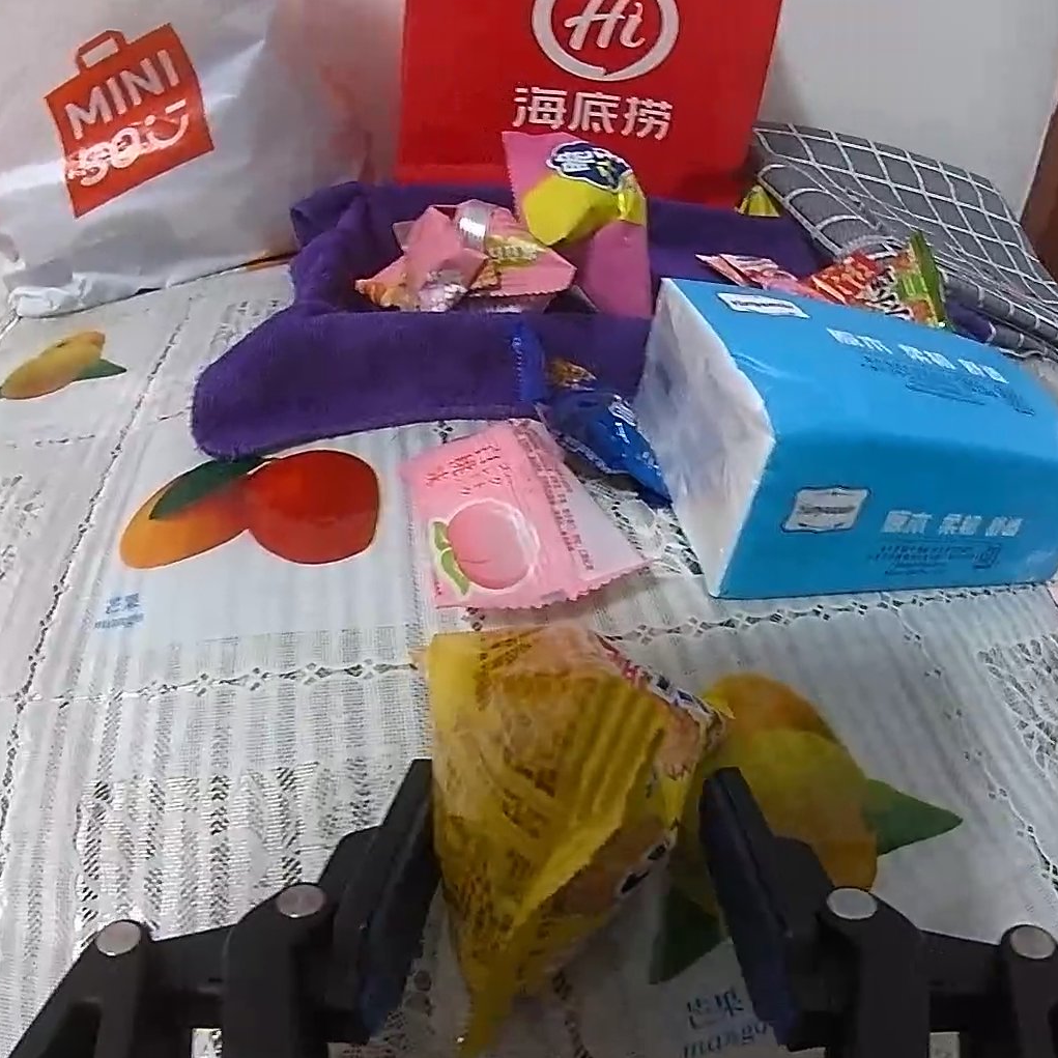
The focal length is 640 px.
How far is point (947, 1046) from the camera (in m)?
0.10
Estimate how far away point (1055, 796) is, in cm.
14.0
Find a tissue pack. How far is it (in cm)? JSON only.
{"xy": [831, 449], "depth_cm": 13.6}
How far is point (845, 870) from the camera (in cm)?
12.3
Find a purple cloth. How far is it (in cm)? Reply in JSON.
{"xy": [336, 365], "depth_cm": 17.9}
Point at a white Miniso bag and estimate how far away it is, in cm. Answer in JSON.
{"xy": [129, 168], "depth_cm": 20.7}
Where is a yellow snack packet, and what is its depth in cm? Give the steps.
Position in the image: (566, 752)
Edge pixels: (436, 844), (676, 832)
Size in the image = sqrt((676 - 436)**2 + (844 - 832)**2) = 240 px
True size ~ 3.7 cm
Distance from the camera = focal length * true size / size in the image = 640 * 3.7 / 240 = 9.9 cm
